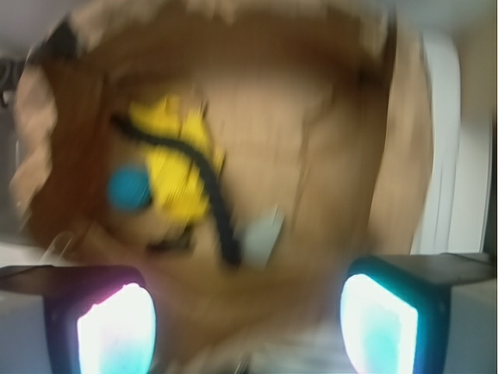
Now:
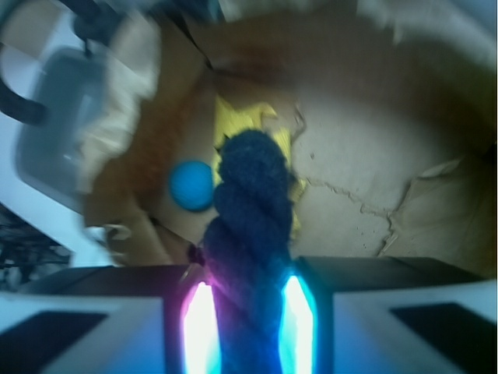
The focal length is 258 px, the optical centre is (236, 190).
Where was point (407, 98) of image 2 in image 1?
[280, 50]
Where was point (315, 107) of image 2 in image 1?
[210, 83]
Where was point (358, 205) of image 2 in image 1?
[272, 154]
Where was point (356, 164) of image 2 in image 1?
[260, 118]
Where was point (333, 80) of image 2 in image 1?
[216, 56]
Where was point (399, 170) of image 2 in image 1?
[294, 111]
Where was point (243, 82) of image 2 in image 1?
[143, 82]
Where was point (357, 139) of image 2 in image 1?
[253, 98]
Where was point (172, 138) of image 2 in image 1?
[99, 151]
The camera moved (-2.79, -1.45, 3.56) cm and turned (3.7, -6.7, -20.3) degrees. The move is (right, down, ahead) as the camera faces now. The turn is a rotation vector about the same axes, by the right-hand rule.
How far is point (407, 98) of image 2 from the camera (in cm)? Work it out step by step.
Same point in image 1: (280, 50)
Lens distortion: too large to triangulate
Estimated depth ≈ 19.0 cm
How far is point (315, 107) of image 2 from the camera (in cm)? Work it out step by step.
Same point in image 1: (210, 83)
Lens distortion: small
Without the rotation = (210, 83) rotated by (-3.7, 6.7, 20.3) degrees = (275, 104)
Shift in x = 275 - 315 = -40 px
Pixels from centre = 275 - 236 = 39 px
Depth = (focal length · move right - pixels from centre · move ahead) / shift = (258 · (-2.79) - 39 · 3.56) / (-40) = (-719.82 - 138.84) / (-40) = -858.66 / (-40) = 21.5 cm
